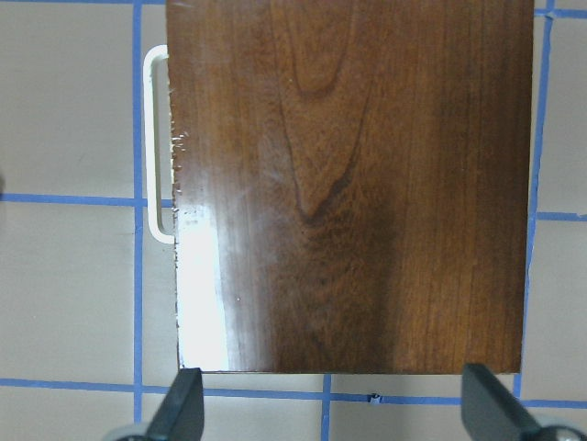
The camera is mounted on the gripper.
Q: need the TCP aimed at the white handle, camera frame up or down?
A: up
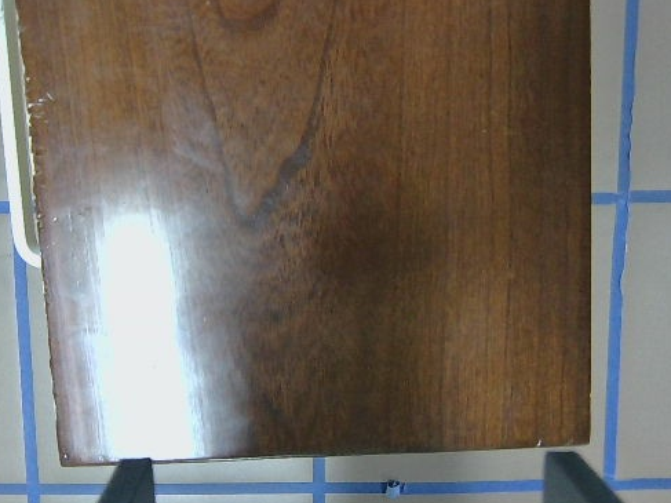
Q: need the TCP aimed at the white handle, camera frame up or down?
A: up
